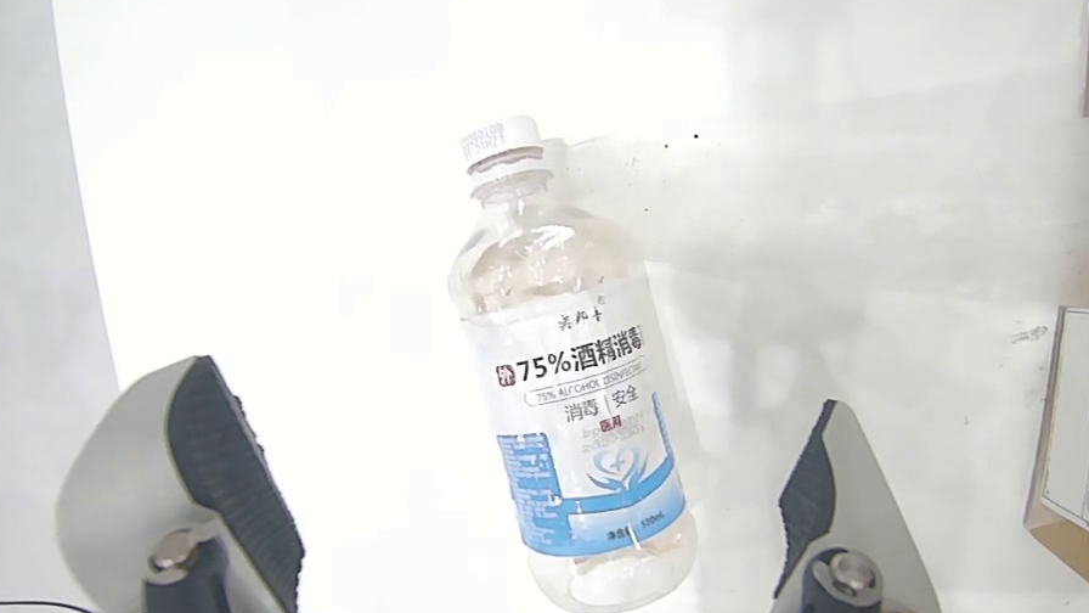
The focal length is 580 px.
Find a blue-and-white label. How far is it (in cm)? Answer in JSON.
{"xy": [575, 374], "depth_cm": 18.8}
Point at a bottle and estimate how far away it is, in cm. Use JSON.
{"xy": [553, 298], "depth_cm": 18.4}
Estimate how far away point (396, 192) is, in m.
0.255
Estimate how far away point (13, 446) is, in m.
1.159
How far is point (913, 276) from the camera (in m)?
0.219
